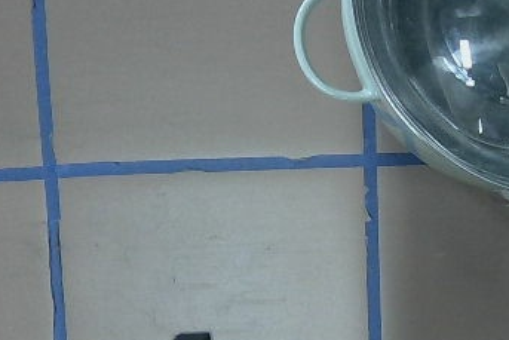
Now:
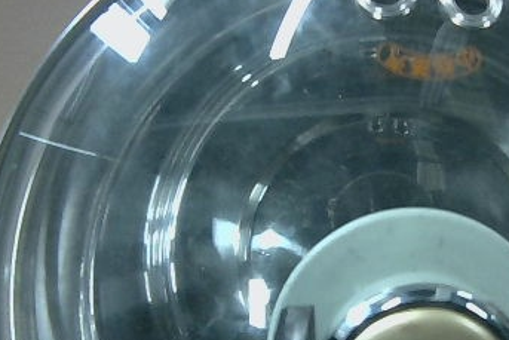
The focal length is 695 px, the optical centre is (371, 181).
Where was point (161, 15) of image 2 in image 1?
out of view
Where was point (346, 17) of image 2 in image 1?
out of view
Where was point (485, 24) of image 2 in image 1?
out of view
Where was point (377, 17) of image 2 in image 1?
out of view
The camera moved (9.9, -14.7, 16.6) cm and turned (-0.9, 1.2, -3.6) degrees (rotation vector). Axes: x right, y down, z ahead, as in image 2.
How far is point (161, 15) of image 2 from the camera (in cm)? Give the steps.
Same point in image 1: out of view, so can't triangulate
Depth by eye ~ 18.9 cm
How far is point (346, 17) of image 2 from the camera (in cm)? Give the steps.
Same point in image 1: out of view, so can't triangulate
Depth by eye ~ 19.5 cm
